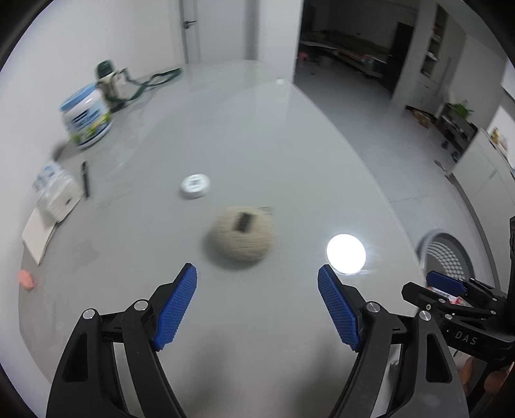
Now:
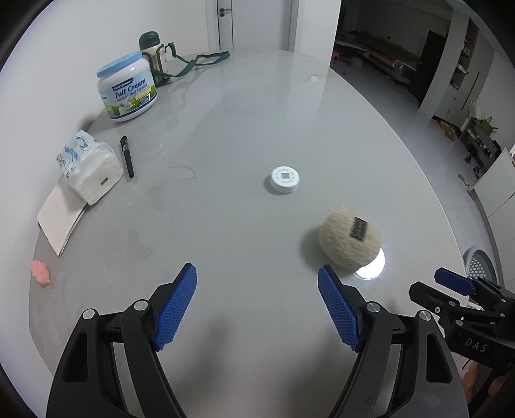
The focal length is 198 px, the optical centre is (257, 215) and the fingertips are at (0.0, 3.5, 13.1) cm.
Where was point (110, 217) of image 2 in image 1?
[73, 230]
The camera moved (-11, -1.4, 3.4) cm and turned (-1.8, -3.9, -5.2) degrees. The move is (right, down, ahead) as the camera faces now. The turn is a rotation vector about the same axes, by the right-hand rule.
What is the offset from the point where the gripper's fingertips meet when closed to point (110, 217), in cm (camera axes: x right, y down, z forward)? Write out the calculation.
Match in image 1: (73, 230)
Lens distortion: too large to triangulate
Estimated depth ≈ 24.3 cm
Right of the camera ≈ -22.7 cm
Down from the camera ≈ 0.3 cm
Offset = (right, down, depth) - fingertips = (-22.7, 0.3, 24.3) - (0.0, 3.5, 13.1) = (-22.7, -3.2, 11.2) cm
Between the fingers? no
